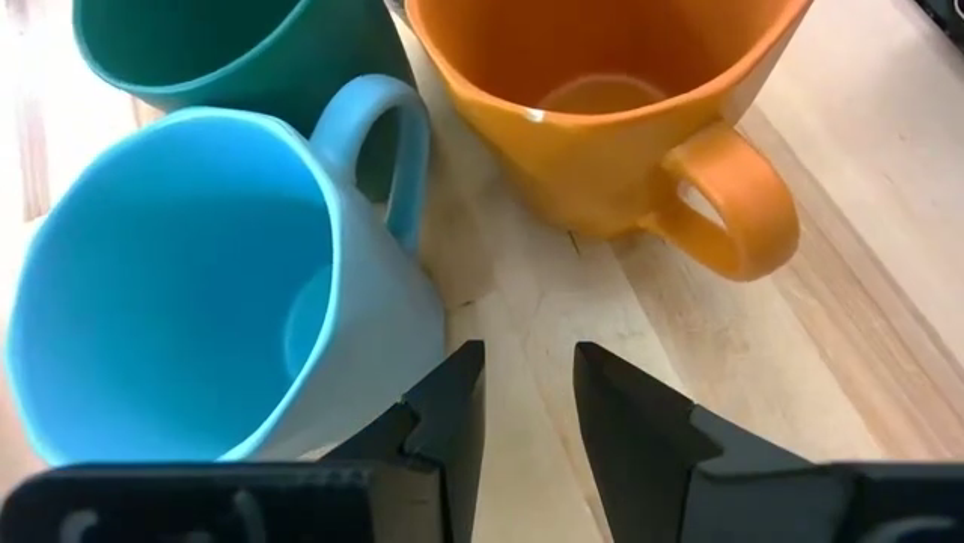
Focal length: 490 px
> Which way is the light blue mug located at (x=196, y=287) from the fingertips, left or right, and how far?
Close to 4.1 inches to the left.
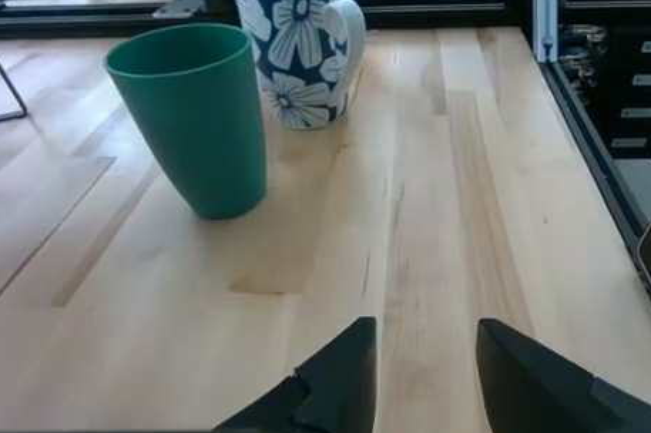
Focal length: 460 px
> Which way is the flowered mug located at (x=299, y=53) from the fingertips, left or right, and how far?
Close to 2.9 inches to the left.
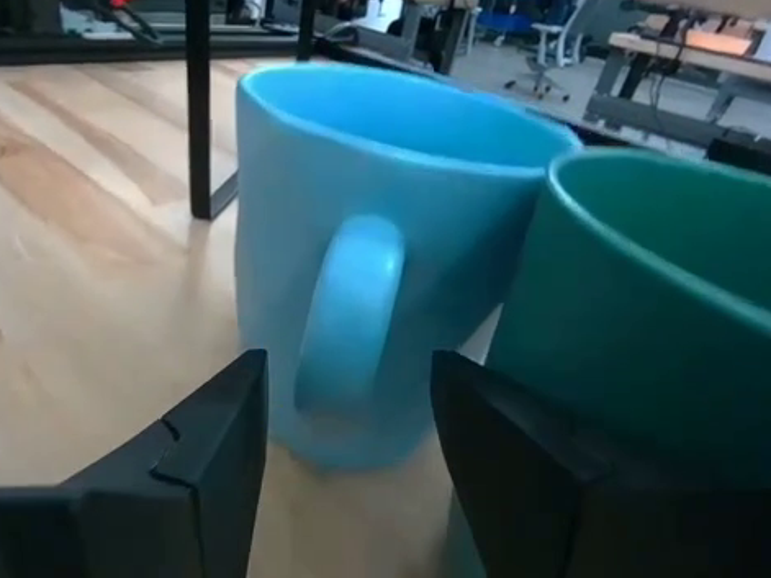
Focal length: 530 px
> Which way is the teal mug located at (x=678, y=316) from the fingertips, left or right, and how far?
Close to 1.3 inches to the right.
